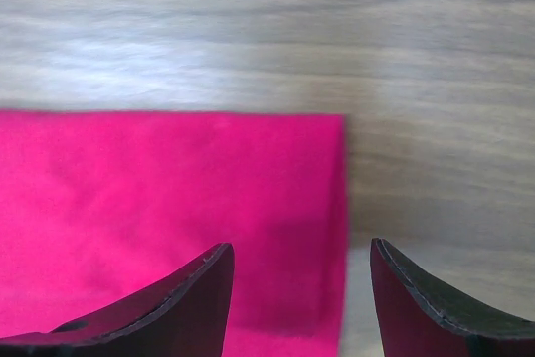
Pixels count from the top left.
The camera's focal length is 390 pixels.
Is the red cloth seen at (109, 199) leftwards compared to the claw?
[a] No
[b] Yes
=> [b]
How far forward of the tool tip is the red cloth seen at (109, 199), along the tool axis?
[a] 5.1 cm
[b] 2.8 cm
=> [b]
